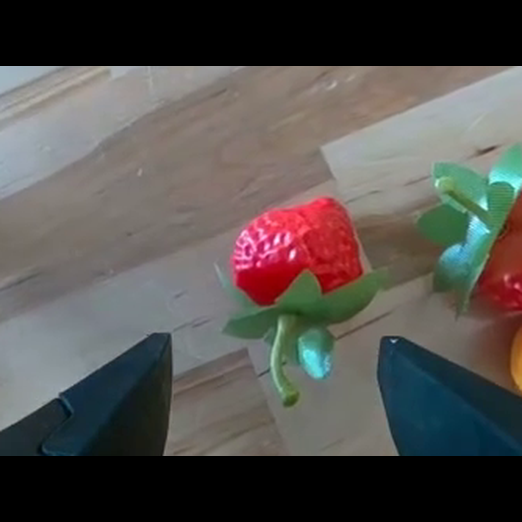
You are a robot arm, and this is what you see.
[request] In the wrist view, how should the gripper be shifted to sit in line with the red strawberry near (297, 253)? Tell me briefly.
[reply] Approximately 5 mm right and 21 mm up.
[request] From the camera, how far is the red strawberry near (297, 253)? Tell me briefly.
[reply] Around 111 mm.
